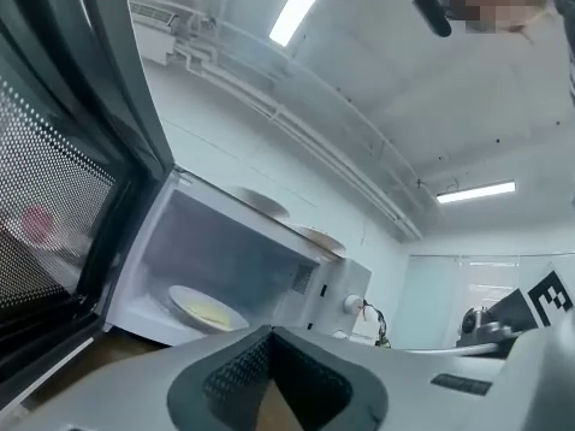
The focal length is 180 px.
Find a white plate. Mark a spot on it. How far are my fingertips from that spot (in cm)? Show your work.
Where the fingertips would meet: at (289, 315), depth ≈ 11.0 cm
White plate: at (262, 204), depth ≈ 26.8 cm
Ahead = object depth − fingertip depth = 26.8 − 11.0 = 15.8 cm
Right of the fingertips ≈ -2.9 cm
Down from the fingertips ≈ -9.5 cm
Distance = √(ahead² + right² + down²) = √(15.8² + (-2.9)² + (-9.5)²) = 18.7 cm
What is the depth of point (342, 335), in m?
0.303
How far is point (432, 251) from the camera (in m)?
3.056
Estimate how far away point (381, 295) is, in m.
3.245
